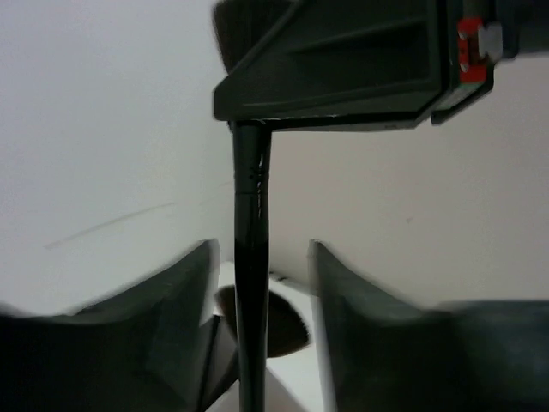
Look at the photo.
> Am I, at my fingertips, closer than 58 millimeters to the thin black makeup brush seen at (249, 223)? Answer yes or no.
yes
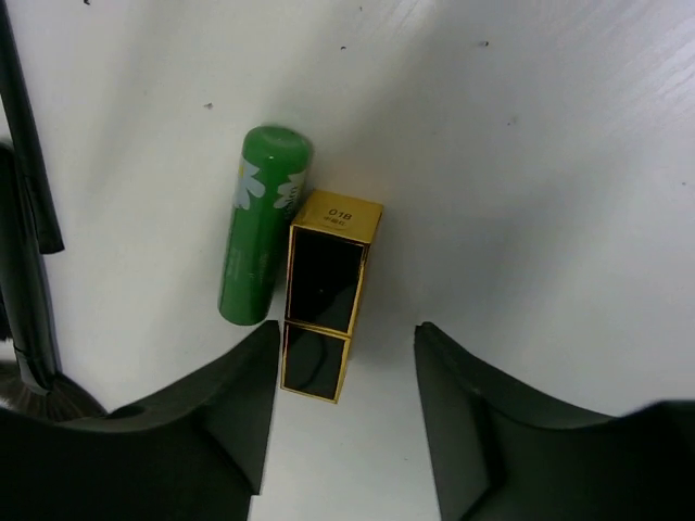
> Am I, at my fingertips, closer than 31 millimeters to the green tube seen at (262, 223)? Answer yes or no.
no
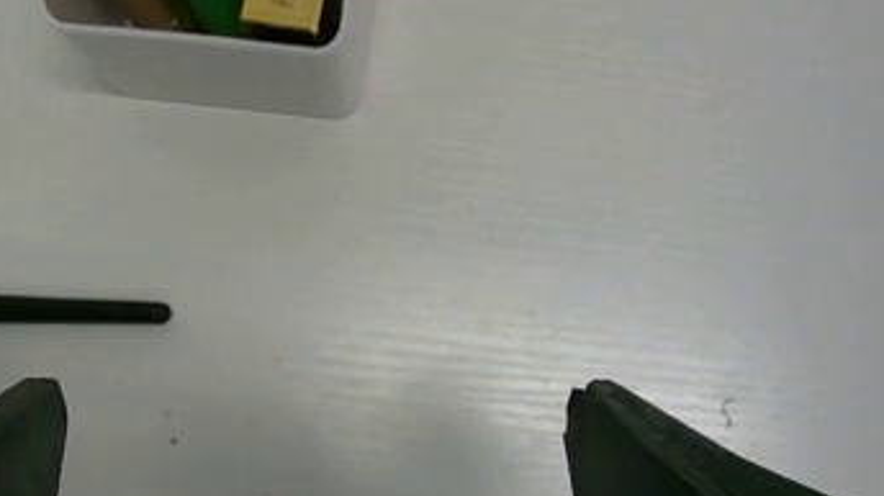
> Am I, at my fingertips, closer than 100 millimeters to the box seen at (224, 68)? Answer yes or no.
no
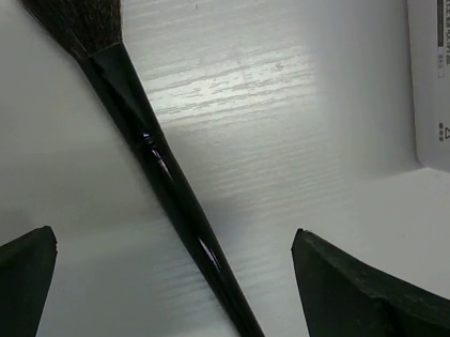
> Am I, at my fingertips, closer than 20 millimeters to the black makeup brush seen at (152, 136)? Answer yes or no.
no
